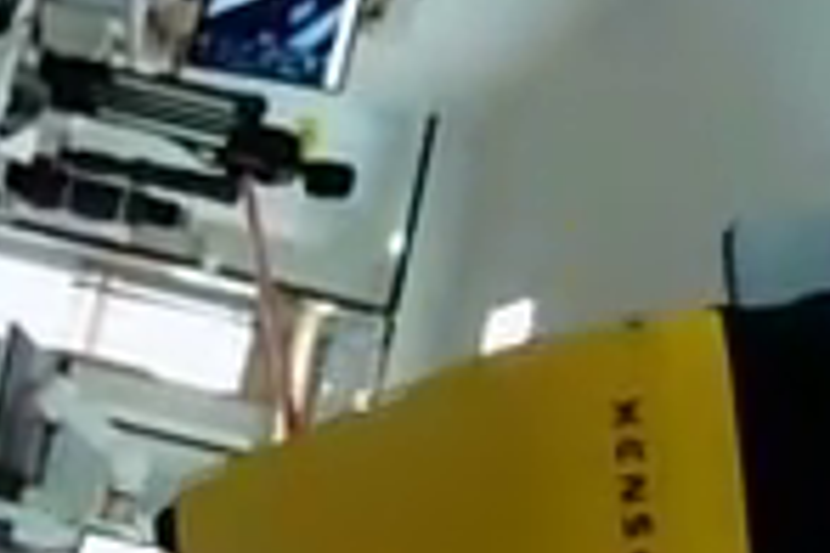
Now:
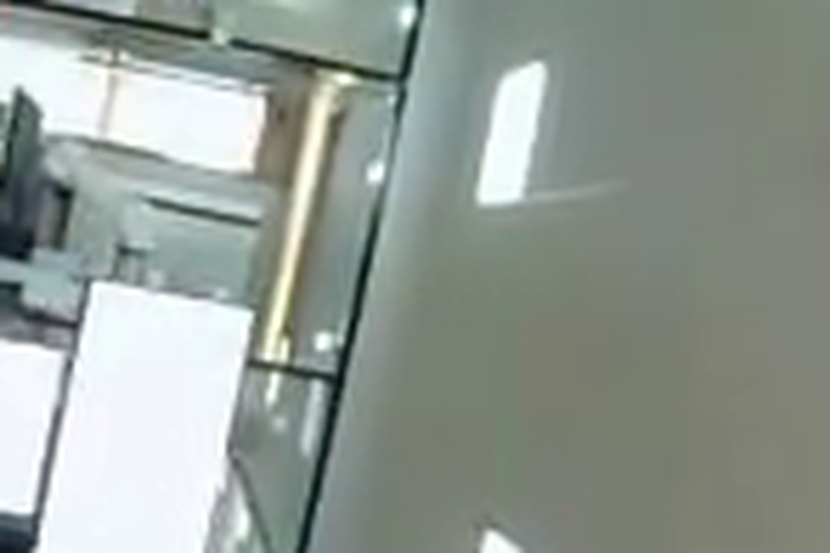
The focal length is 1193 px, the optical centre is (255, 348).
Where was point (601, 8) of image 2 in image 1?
[588, 243]
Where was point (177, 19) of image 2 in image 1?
[169, 247]
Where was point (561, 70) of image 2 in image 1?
[548, 304]
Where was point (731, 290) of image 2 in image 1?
hidden
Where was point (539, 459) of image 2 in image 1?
out of view
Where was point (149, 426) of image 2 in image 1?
out of view
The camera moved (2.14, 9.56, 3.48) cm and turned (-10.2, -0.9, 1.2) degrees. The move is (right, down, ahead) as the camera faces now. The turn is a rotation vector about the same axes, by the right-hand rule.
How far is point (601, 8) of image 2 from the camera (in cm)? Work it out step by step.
In image 1: (588, 243)
Lens distortion: too large to triangulate
Depth by eye ~ 412.3 cm
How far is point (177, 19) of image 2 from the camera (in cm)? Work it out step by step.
In image 1: (169, 247)
Lens distortion: too large to triangulate
Depth by eye ~ 601.0 cm
